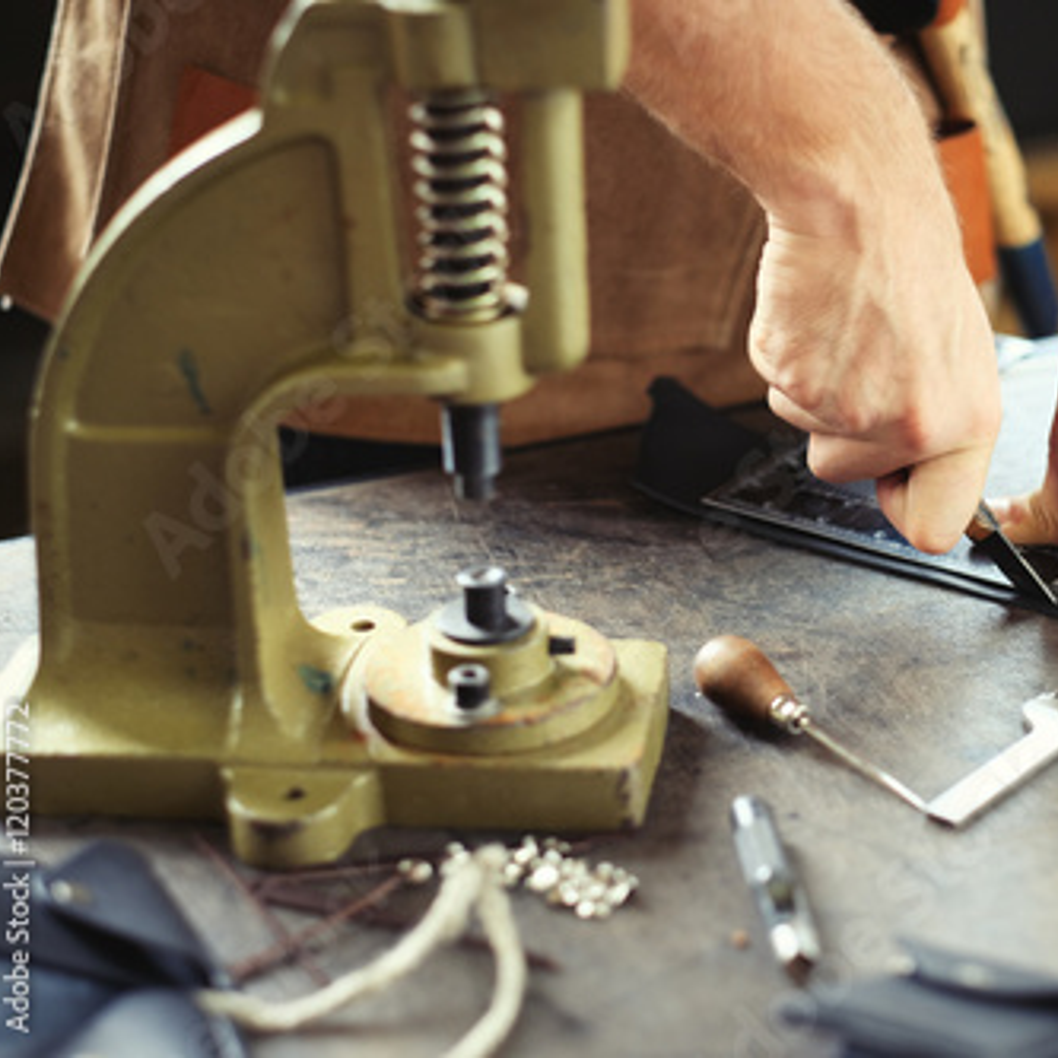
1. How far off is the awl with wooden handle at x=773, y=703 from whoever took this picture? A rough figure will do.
around 99 cm
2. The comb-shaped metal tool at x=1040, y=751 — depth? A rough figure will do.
around 97 cm
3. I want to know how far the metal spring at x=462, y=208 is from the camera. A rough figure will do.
around 88 cm
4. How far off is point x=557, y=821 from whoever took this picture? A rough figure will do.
around 94 cm
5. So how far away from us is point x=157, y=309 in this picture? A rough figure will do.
around 92 cm
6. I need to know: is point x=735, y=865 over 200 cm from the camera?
no
